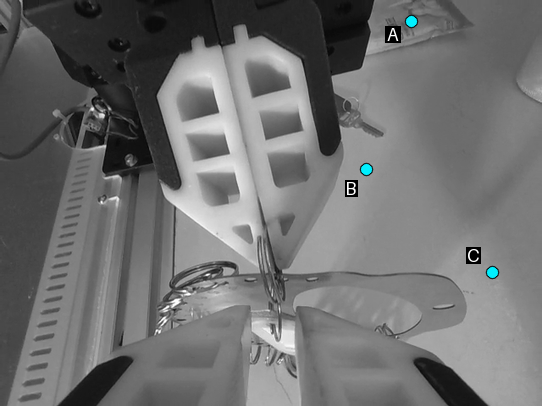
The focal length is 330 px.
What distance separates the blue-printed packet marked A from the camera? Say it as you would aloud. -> thirty-nine centimetres
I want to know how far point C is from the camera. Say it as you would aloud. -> twenty-five centimetres
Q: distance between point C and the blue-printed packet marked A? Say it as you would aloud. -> thirty-one centimetres
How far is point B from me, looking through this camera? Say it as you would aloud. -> thirty-one centimetres
